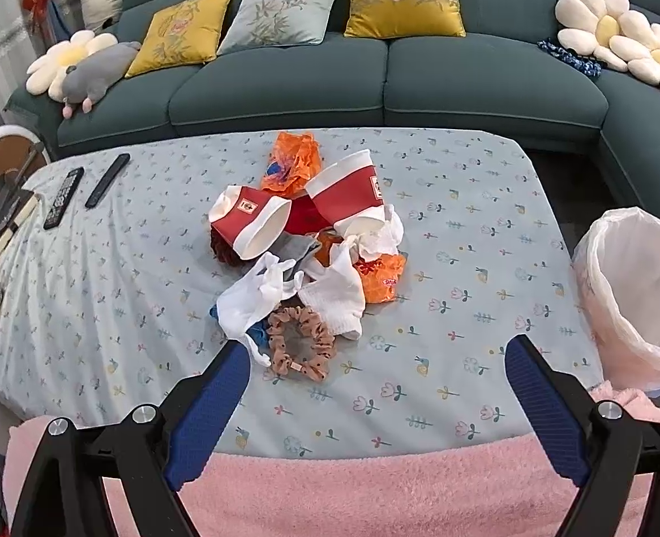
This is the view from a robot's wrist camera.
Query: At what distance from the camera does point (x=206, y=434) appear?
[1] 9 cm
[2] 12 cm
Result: [1] 9 cm
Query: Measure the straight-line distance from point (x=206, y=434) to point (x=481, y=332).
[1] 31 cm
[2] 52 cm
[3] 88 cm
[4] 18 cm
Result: [1] 31 cm
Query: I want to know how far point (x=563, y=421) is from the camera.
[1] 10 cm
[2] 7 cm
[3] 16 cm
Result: [2] 7 cm
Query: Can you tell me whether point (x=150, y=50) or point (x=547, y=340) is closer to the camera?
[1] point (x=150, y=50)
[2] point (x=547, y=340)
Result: [2] point (x=547, y=340)
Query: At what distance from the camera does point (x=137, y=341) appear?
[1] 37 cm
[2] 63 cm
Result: [1] 37 cm
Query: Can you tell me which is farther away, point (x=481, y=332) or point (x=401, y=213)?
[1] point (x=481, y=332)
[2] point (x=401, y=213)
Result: [2] point (x=401, y=213)
